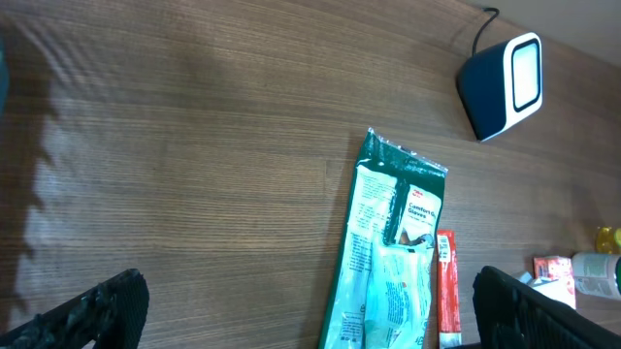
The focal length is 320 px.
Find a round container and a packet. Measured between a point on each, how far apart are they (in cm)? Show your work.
Round container: at (596, 267), depth ≈ 47.8 cm
Packet: at (380, 294), depth ≈ 31.6 cm
Difference in the image plane ≈ 36.7 cm
Depth difference = 47.8 - 31.6 = 16.2 cm
Straight-line distance = √(difference in the image plane² + depth difference²) = √(36.7² + 16.2²) = 40.1 cm
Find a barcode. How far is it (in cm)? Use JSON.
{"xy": [442, 238], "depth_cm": 39.9}
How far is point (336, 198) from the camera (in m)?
0.351
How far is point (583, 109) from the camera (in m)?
0.603
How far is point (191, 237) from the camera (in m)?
0.284
